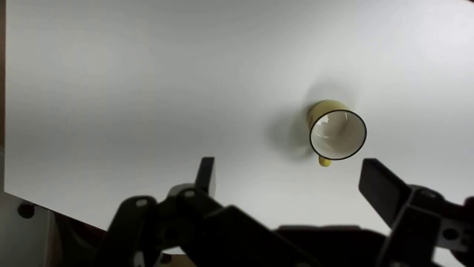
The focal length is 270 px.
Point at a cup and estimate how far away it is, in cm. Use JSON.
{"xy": [338, 128], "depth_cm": 55.1}
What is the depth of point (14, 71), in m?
0.594
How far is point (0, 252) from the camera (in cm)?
139.8
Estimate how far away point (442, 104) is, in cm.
51.2
